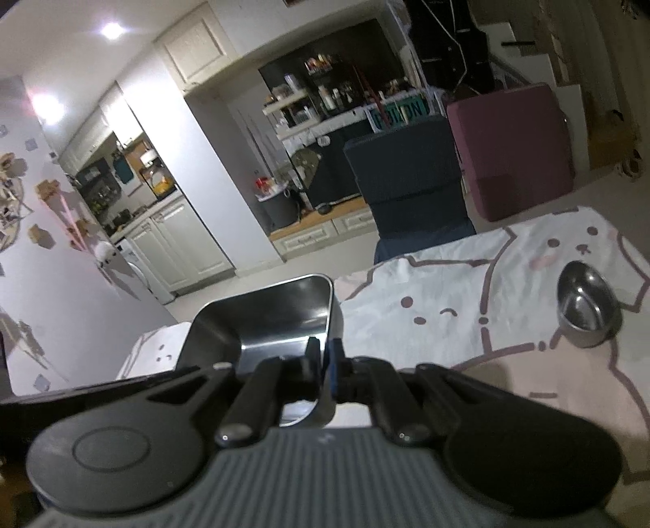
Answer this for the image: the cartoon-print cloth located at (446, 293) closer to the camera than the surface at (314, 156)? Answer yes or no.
yes
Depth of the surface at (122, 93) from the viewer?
roughly 61.1 in
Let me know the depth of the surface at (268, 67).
roughly 71.2 in
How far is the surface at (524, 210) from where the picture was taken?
roughly 63.7 in
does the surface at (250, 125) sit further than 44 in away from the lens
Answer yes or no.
yes
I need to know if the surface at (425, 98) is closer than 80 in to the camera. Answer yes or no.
yes
